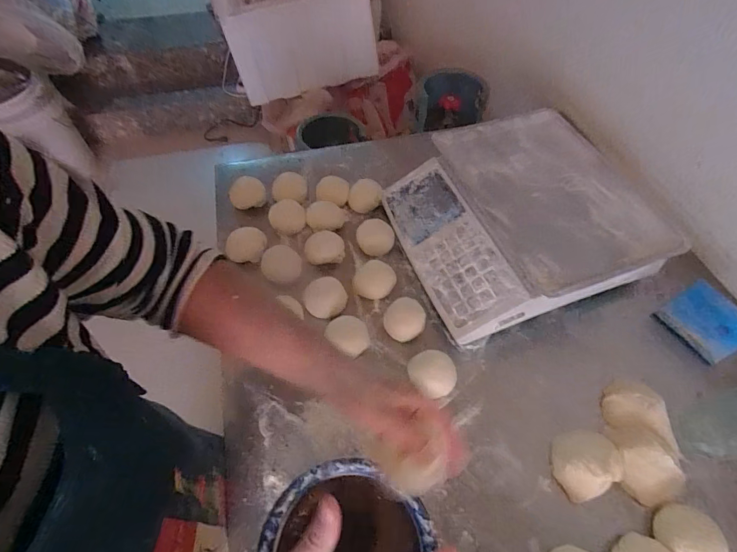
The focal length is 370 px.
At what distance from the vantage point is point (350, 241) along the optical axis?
645 millimetres

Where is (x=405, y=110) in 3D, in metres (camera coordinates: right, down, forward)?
(0.154, -0.698, 1.565)

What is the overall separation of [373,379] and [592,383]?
1.215 feet

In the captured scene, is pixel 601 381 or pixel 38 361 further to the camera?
pixel 601 381

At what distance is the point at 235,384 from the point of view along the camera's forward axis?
1.655 feet

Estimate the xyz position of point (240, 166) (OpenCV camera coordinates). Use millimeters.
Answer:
(-261, -222, 758)

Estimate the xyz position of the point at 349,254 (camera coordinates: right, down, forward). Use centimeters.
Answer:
(-3.3, -3.6, 63.3)

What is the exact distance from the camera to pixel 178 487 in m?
0.307

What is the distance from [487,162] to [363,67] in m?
0.886

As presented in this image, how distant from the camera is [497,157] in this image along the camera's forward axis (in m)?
0.619

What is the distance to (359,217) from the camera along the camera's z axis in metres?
0.668

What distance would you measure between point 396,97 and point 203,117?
3.556ft

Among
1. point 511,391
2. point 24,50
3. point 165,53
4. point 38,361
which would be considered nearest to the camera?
point 38,361

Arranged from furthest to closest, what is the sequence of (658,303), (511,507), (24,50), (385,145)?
(24,50), (385,145), (658,303), (511,507)

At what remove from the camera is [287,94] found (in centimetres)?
128.7

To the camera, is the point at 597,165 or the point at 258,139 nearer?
the point at 597,165

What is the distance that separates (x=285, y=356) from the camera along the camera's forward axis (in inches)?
13.61

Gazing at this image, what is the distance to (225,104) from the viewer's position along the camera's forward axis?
193.1 cm

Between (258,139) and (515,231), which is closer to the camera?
(515,231)

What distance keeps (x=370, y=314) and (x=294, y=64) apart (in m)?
1.092

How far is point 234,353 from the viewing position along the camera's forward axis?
0.359 m

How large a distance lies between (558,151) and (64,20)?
2208 millimetres

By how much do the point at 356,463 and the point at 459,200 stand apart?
41.0cm
